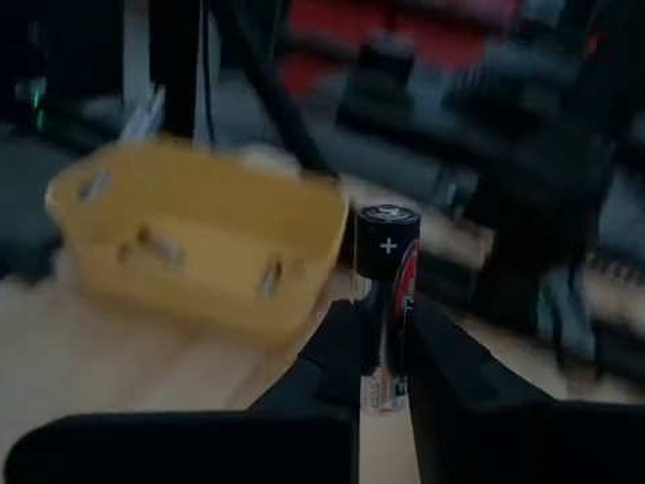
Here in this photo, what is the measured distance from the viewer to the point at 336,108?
76.2 centimetres

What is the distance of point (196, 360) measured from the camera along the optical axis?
0.31m

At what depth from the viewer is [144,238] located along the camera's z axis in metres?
0.40

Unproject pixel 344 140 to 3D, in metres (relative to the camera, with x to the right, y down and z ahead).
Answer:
(0.040, -0.179, 0.777)

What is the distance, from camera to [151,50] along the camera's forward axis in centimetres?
39.6

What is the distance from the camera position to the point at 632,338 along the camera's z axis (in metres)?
0.41

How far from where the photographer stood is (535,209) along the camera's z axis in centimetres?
33.6

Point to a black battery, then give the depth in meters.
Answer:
(384, 269), 0.094 meters

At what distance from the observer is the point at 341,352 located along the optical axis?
7.7 cm

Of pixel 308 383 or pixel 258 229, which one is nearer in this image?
pixel 308 383

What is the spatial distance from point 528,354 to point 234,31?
0.38 meters

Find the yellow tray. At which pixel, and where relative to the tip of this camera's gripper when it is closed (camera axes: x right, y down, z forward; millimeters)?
[200,256], offset (-124, -6, 296)

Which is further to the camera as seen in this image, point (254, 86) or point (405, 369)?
point (254, 86)

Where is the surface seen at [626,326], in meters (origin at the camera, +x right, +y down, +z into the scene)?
(0.304, 0.084, 0.428)

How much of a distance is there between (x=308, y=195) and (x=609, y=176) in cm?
24.3

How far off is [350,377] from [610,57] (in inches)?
13.46

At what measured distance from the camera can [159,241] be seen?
0.40 metres

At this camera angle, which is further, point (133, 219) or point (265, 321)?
point (133, 219)

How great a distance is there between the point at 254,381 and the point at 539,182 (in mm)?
257
